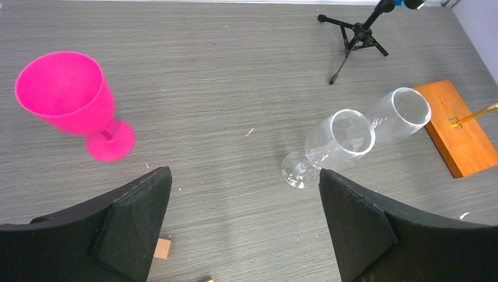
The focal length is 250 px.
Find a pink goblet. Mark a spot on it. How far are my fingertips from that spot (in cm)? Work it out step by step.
Where the fingertips would meet: pixel (243, 172), depth: about 14.9 cm
Pink goblet: pixel (63, 90), depth: about 31.3 cm
Ahead = object depth - fingertip depth = 31.3 - 14.9 = 16.4 cm
Right of the fingertips: about -22.8 cm
Down from the fingertips: about -8.2 cm
Distance = sqrt(ahead^2 + right^2 + down^2) = sqrt(16.4^2 + (-22.8)^2 + (-8.2)^2) = 29.3 cm
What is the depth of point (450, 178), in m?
0.513
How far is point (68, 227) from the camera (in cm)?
6.5
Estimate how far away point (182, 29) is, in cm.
53.2
